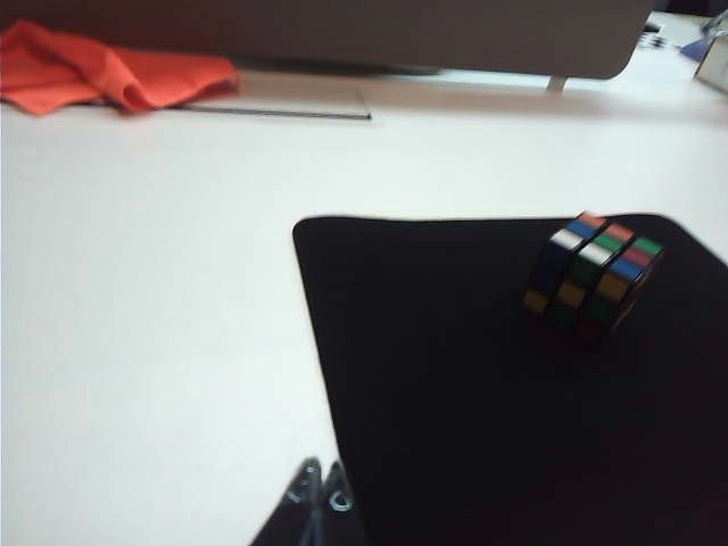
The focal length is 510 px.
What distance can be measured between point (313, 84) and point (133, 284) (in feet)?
1.35

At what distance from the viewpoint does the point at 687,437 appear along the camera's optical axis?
11.29 inches

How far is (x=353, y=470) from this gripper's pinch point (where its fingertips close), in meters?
0.16

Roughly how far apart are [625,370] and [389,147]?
32.1 centimetres

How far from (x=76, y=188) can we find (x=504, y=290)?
333mm

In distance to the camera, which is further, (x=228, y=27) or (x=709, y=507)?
(x=228, y=27)

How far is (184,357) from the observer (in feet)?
0.94

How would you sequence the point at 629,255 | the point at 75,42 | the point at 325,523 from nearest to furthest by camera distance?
1. the point at 325,523
2. the point at 629,255
3. the point at 75,42

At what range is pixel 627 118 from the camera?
0.71 metres

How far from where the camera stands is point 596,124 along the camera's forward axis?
68.0 cm

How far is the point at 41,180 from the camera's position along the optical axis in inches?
15.82

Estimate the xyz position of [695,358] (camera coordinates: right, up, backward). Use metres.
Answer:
(0.210, -0.055, -0.339)

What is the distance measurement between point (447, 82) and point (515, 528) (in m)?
0.63

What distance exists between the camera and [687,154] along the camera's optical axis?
0.64 meters

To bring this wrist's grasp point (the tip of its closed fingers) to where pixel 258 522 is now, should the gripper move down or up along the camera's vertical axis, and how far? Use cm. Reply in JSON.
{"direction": "down", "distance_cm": 6.8}

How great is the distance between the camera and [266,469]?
0.24 m

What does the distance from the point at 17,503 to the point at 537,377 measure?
0.26m

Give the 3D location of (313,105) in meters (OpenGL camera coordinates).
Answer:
(-0.070, 0.196, -0.599)

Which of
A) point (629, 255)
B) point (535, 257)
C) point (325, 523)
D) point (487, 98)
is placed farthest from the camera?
point (487, 98)

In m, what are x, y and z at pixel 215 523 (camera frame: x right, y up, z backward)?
(-0.067, -0.106, -0.220)

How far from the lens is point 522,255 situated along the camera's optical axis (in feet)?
1.34

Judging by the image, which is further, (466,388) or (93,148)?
(93,148)

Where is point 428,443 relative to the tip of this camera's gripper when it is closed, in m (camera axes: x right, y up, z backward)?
(0.037, -0.047, -0.166)

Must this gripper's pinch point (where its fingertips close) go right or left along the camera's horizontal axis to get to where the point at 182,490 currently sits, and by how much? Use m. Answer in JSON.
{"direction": "left", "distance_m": 0.075}

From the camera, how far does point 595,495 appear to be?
0.823 feet

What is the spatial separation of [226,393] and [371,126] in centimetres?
38.6
